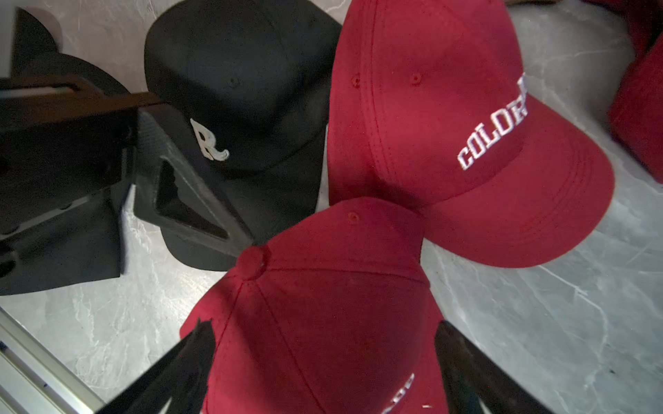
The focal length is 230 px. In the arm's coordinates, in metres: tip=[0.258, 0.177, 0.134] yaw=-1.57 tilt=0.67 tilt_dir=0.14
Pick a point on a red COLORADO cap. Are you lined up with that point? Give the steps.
Red COLORADO cap: pixel (323, 312)
Where the gripper would land, going straight down: (327, 327)
Offset right in the image ~ -0.002 m
Offset up in the image ~ 0.006 m
Image right, in the arm's axes = (cos(yaw), sin(yaw)) = (cos(-1.57), sin(-1.57)) = (0.001, -1.000)
Image up, in the arm's axes = (-sin(yaw), cos(yaw)) = (1.000, 0.001)
Move = offset right * image right + offset up * image up = -0.002 * (0.001, -1.000) + 0.006 * (1.000, 0.001) = (0.006, 0.002) m
Goal = tip + move = (0.258, 0.177) + (0.006, 0.002) = (0.264, 0.179) m
Length of the move = sqrt(0.006**2 + 0.002**2) = 0.006 m
Lined up (within 0.02 m)? 0.006 < 0.02, so yes
